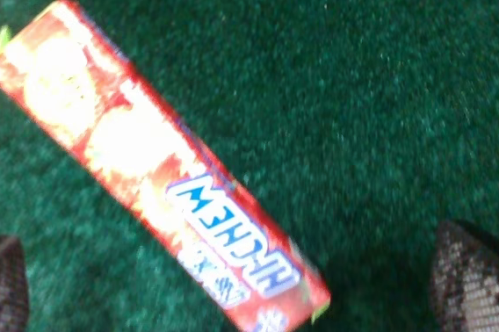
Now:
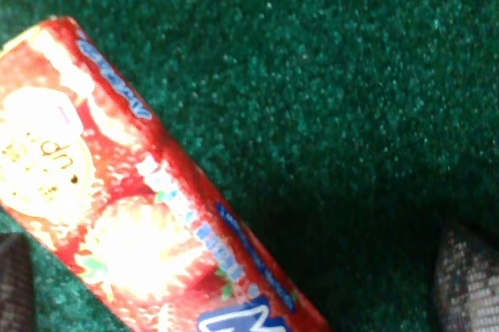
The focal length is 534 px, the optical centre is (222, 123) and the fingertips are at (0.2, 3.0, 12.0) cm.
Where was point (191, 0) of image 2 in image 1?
out of view
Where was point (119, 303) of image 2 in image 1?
[114, 184]
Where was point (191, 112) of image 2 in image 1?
[155, 61]
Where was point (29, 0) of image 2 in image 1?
out of view
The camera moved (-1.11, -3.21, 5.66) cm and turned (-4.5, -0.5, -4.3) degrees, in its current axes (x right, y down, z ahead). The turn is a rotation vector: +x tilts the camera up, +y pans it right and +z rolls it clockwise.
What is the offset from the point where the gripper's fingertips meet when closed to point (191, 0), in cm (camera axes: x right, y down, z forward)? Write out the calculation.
Match in image 1: out of view, so can't triangulate
Depth ≈ 10.3 cm
Right of the camera = (x - centre x) × depth / focal length = (191 - 222) × 10.3 / 534 = -0.6 cm
Down from the camera = (y - centre y) × depth / focal length = (0 - 123) × 10.3 / 534 = -2.4 cm
From the fingertips = (right, down, depth) - fingertips = (-0.6, -2.4, 10.3) - (0.2, 3.0, 12.0) = (-0.8, -5.4, -1.7) cm
Between the fingers? no
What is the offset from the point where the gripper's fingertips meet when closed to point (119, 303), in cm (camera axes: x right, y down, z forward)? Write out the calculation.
Match in image 1: (114, 184)
Lens distortion: small
With the camera's turn undone = (114, 184) rotated by (4.5, 0.5, 4.3) degrees = (117, 134)
Disparity in y = 134 - 303 = -169 px
Pixels from centre = 134 - 123 = 11 px
Depth = (focal length × move down - pixels from centre × move ahead) / disparity = (534 × (-3.21) - 11 × 5.66) / (-169) = (-1714.14 - 62.26) / (-169) = -1776.4 / (-169) = 10.5 cm
Right of the camera = (x - centre x) × depth / focal length = (119 - 222) × 10.5 / 534 = -2.0 cm
Down from the camera = (y - centre y) × depth / focal length = (303 - 123) × 10.5 / 534 = 3.5 cm
From the fingertips = (right, down, depth) - fingertips = (-2.0, 3.5, 10.5) - (0.2, 3.0, 12.0) = (-2.2, 0.5, -1.5) cm
Between the fingers? maybe
